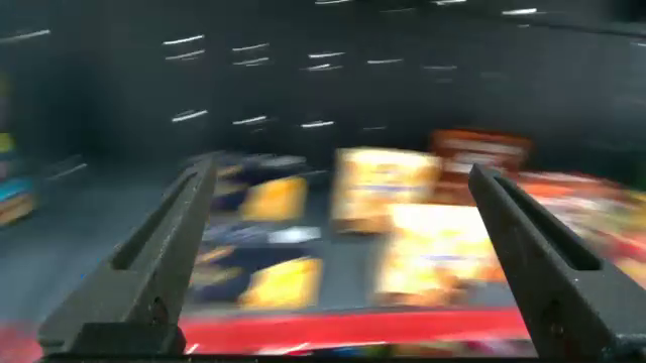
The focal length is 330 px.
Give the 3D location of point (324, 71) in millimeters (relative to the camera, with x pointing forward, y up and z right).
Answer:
(559, 195, 10)

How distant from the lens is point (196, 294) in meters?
0.401

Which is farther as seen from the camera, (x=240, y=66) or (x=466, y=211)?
(x=240, y=66)

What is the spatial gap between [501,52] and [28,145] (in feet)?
2.726

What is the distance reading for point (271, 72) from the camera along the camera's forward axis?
54.7cm

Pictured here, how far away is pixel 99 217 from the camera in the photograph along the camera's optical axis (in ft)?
1.700

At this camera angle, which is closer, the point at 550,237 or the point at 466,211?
the point at 550,237

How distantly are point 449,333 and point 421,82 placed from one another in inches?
16.51

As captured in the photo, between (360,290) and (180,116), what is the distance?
16.22 inches

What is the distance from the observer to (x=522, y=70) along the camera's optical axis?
60.6 cm

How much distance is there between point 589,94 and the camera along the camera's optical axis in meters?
0.650

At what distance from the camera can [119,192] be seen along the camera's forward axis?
57.5cm

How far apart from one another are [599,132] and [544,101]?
177mm

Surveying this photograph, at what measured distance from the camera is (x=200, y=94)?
1.804ft

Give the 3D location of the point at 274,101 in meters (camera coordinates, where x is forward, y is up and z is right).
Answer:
(0.575, 0.147, -0.077)

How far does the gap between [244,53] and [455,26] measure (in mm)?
355

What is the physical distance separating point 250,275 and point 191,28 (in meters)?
0.375

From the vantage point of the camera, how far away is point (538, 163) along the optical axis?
28.86 inches

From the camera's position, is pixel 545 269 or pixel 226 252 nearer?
pixel 545 269

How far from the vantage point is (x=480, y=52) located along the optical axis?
0.579m

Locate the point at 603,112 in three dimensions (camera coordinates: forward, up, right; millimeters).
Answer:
(678, 155, 597)

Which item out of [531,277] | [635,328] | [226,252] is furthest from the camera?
[226,252]

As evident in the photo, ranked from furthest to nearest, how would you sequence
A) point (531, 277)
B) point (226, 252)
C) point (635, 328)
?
point (226, 252) → point (531, 277) → point (635, 328)
